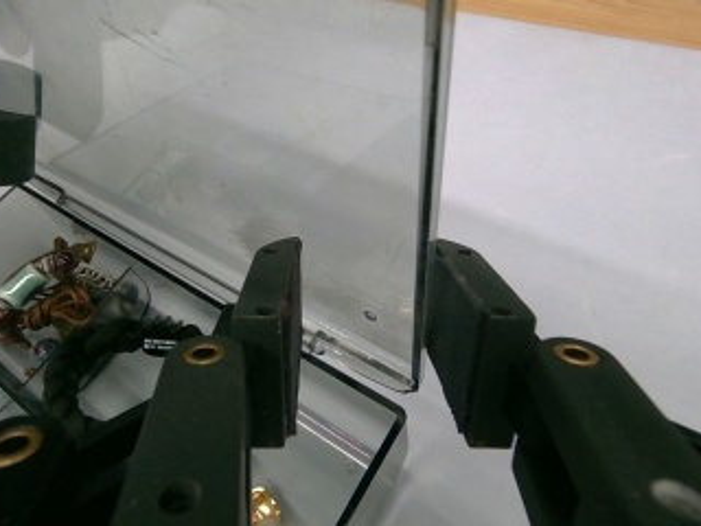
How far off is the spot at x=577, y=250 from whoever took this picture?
18.7 centimetres
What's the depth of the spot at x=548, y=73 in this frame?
24.3 centimetres
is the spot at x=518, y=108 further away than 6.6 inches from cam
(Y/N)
Y
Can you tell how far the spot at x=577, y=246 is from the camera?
18.7 centimetres
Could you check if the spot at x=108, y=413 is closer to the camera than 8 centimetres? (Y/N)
N
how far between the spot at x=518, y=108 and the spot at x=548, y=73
3.0 centimetres
